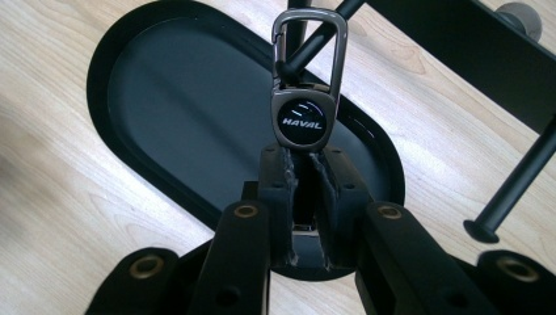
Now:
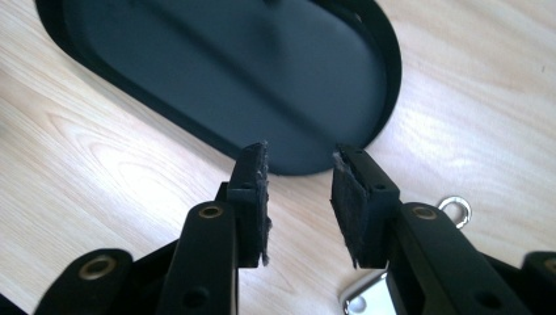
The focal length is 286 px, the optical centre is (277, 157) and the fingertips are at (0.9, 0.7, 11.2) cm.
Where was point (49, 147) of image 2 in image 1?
[89, 225]
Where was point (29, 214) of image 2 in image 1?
[69, 283]
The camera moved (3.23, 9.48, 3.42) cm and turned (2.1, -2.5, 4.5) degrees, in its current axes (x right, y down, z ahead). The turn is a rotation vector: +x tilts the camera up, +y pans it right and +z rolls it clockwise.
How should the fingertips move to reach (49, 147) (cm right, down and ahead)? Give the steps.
In image 1: (89, 225)
Lens distortion: small
With the camera's turn undone = (89, 225) rotated by (-2.1, 2.5, -4.5) degrees = (111, 248)
Disparity in y = 248 - 147 = 101 px
Pixels from centre = 248 - 157 = 91 px
Depth = (focal length × move down - pixels from centre × move ahead) / disparity = (286 × 9.48 - 91 × 3.42) / 101 = (2711.28 - 311.22) / 101 = 2400.06 / 101 = 23.8 cm
Right of the camera ≈ -19.2 cm
Down from the camera ≈ -0.8 cm
Offset = (right, down, depth) - fingertips = (-19.2, -0.8, 23.8) - (0.9, 0.7, 11.2) = (-20.1, -1.5, 12.6) cm
Between the fingers? no
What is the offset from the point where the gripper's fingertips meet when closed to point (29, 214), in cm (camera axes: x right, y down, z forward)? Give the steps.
In image 1: (69, 283)
Lens distortion: small
With the camera's turn undone = (69, 283) rotated by (-2.1, 2.5, -4.5) degrees = (95, 307)
Disparity in y = 307 - 214 = 93 px
Pixels from centre = 307 - 157 = 150 px
Depth = (focal length × move down - pixels from centre × move ahead) / disparity = (286 × 9.48 - 150 × 3.42) / 93 = (2711.28 - 513) / 93 = 2198.28 / 93 = 23.6 cm
Right of the camera ≈ -20.7 cm
Down from the camera ≈ 4.8 cm
Offset = (right, down, depth) - fingertips = (-20.7, 4.8, 23.6) - (0.9, 0.7, 11.2) = (-21.6, 4.1, 12.4) cm
Between the fingers? no
